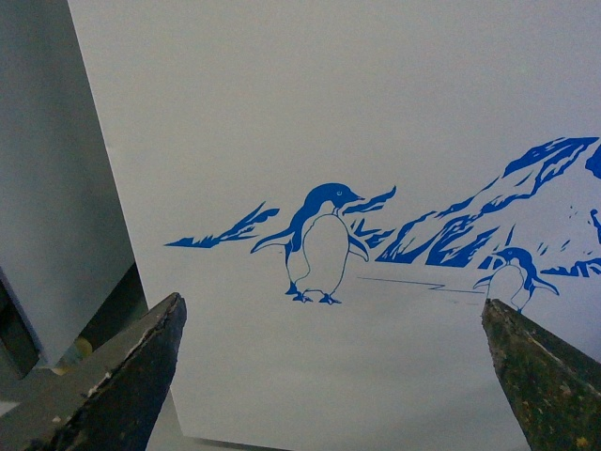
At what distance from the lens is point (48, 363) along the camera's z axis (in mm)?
582

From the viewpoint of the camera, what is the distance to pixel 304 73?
0.853 ft

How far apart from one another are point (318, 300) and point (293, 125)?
6.62 inches

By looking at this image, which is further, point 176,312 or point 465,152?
point 465,152

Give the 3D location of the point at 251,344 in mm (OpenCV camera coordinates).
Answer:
(-53, 123, 405)

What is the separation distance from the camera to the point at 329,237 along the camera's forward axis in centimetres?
32.7

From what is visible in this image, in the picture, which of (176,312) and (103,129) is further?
(103,129)

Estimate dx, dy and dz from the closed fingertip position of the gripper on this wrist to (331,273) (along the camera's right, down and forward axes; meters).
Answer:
(0.020, 0.018, 0.245)

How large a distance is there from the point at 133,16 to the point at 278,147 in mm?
132

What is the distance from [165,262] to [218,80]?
0.599ft

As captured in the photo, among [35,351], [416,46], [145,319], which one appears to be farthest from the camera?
[35,351]

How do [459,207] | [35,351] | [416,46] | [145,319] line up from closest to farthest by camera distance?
[145,319] < [416,46] < [459,207] < [35,351]

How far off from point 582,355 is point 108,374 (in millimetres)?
93

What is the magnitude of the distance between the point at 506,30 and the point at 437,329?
0.260m

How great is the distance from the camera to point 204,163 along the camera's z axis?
304mm

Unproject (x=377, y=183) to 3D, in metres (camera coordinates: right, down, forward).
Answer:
(0.061, -0.037, 0.297)

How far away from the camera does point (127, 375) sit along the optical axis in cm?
7.2

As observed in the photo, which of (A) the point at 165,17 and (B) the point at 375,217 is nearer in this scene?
(A) the point at 165,17

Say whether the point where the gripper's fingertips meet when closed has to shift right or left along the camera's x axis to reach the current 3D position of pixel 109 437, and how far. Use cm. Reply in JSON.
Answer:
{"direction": "left", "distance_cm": 4.4}

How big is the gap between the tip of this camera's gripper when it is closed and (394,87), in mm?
206

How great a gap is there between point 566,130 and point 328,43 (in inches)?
7.03

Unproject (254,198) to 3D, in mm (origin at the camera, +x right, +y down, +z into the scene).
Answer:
(-38, -27, 315)

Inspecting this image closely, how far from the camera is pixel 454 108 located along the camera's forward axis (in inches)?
10.34

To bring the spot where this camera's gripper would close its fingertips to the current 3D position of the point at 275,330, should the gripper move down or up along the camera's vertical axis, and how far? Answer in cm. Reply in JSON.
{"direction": "down", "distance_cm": 8.2}

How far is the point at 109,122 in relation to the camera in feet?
0.973

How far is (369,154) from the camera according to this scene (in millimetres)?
285

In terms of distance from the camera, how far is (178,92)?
0.277 meters
